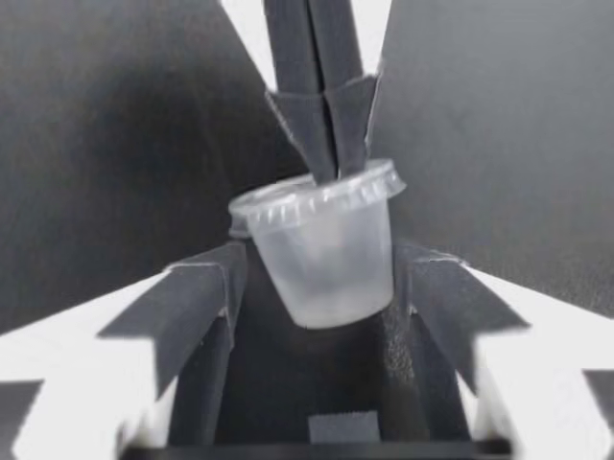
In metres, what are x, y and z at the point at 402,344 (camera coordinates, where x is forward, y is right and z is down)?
(0.171, 0.021, 0.033)

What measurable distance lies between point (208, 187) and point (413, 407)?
0.085m

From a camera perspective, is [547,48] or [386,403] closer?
[386,403]

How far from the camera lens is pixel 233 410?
160 mm

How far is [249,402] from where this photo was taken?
0.528ft

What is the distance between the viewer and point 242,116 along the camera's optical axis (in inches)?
7.44

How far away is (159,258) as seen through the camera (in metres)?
0.171

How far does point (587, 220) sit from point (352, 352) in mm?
86

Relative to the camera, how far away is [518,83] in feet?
0.677

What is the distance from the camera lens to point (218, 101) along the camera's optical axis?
0.190 m

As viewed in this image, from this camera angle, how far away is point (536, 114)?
20.3 centimetres

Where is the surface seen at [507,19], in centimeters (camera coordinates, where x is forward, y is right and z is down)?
(21.5, 6.4, -7.3)

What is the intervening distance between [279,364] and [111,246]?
0.187 ft

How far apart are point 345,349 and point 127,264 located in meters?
0.065

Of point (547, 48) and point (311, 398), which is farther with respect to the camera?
point (547, 48)

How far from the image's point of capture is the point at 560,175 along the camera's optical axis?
19.6cm

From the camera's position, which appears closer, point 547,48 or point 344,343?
point 344,343

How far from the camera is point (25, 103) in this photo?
0.182m

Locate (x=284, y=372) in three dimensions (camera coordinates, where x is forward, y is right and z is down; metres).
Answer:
(0.164, -0.011, 0.039)

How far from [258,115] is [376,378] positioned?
8.7 cm
